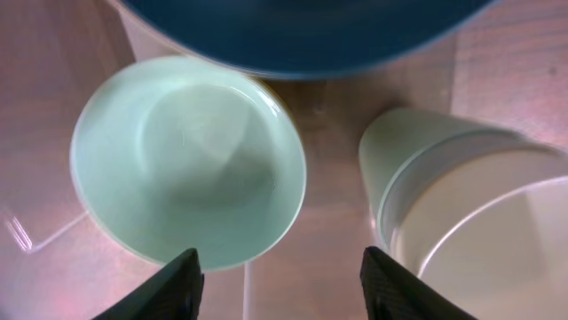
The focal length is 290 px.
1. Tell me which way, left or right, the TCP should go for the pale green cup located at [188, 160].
The pale green cup located at [188, 160]? left.
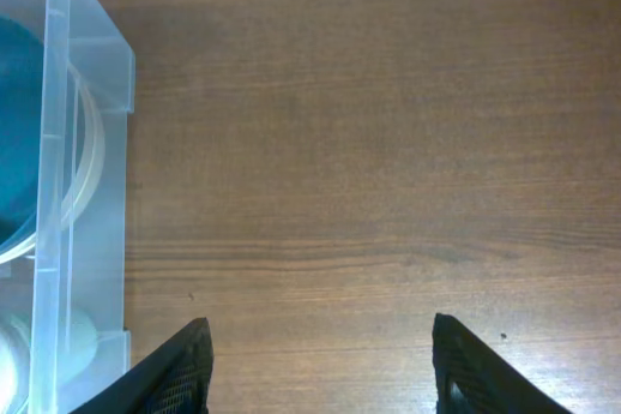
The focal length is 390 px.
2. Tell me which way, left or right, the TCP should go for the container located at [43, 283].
The container located at [43, 283]? left.
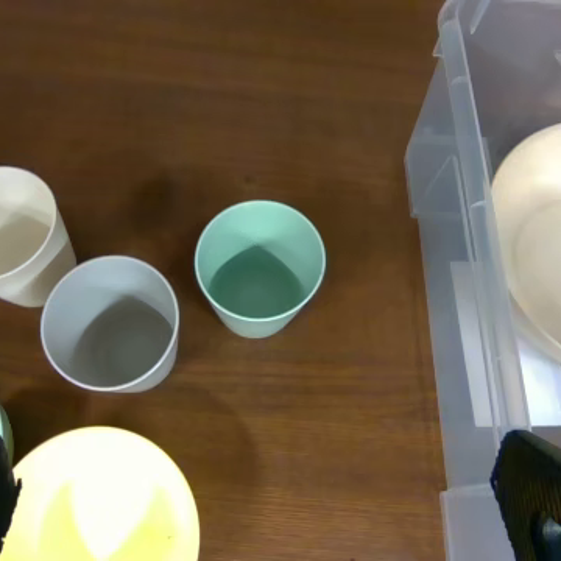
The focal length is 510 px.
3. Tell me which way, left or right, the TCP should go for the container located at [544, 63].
The container located at [544, 63]? right.
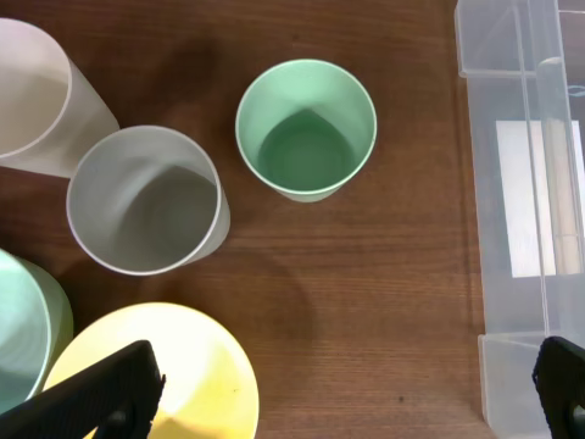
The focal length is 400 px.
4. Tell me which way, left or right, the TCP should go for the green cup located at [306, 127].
The green cup located at [306, 127]? left.
